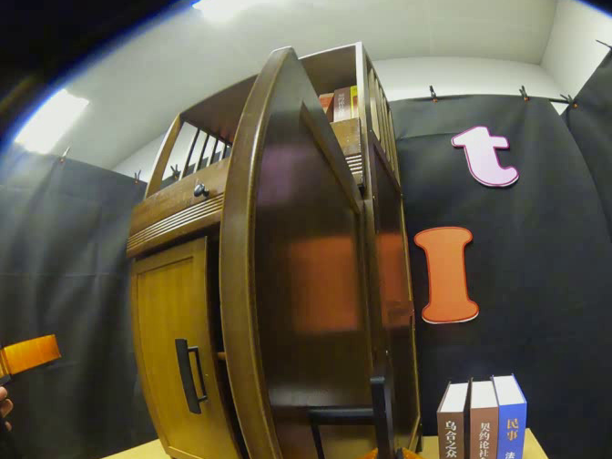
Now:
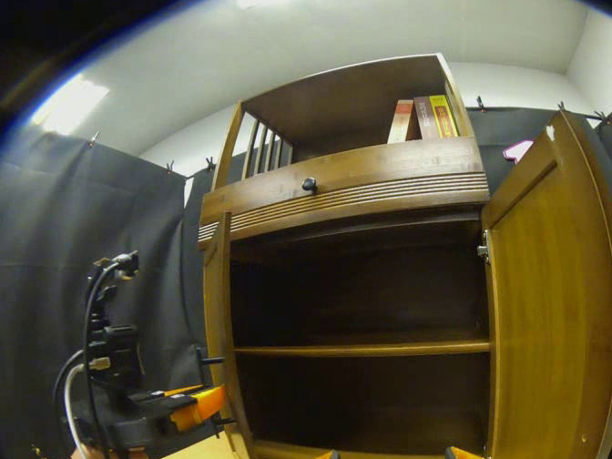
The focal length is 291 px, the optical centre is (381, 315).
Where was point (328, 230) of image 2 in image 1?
[218, 233]
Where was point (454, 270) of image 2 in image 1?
hidden
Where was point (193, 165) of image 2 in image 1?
hidden
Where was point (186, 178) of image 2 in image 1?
hidden
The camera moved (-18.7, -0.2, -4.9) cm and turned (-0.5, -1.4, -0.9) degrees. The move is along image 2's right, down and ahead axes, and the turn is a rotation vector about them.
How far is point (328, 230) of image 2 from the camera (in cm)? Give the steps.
Match in image 1: (218, 233)
Lens distortion: too large to triangulate
Estimated depth ≈ 51.4 cm
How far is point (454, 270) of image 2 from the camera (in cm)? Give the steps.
Match in image 1: hidden, so can't triangulate
Estimated depth ≈ 84.9 cm
